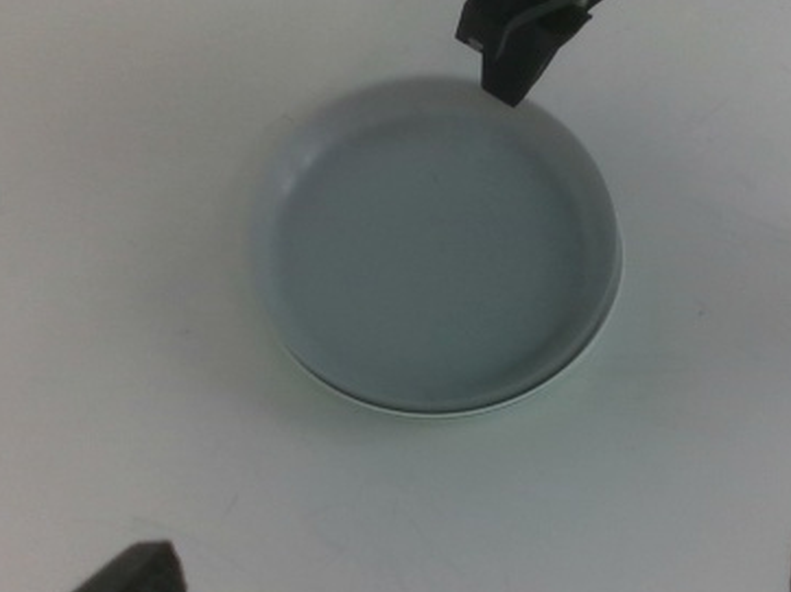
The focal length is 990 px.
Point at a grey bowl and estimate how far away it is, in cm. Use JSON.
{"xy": [438, 243], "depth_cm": 53.3}
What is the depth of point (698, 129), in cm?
57.0
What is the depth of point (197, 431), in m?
0.489
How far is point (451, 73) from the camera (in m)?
0.606
